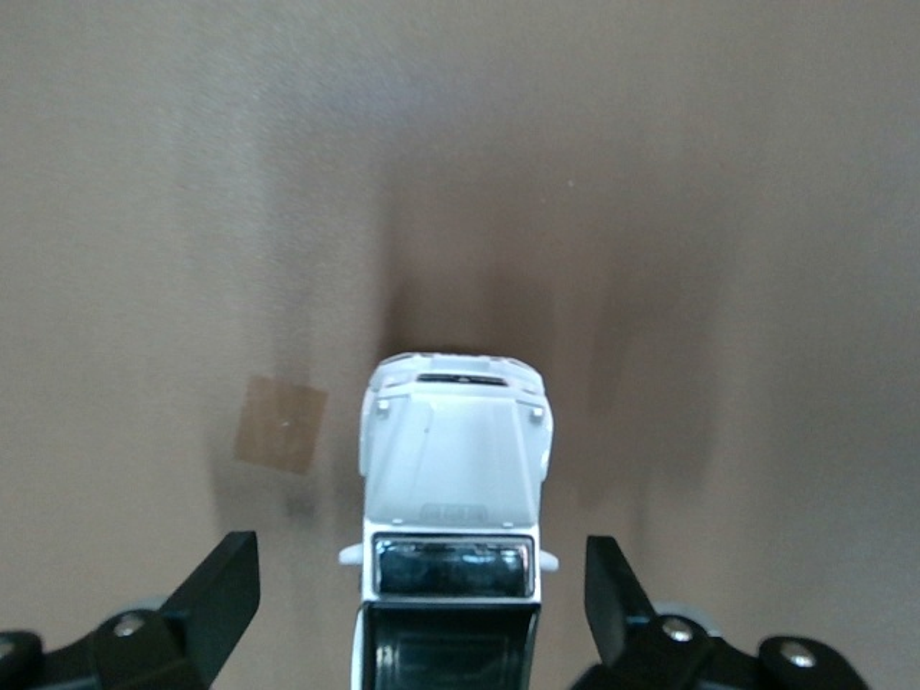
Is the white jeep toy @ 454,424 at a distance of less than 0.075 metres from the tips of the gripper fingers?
yes

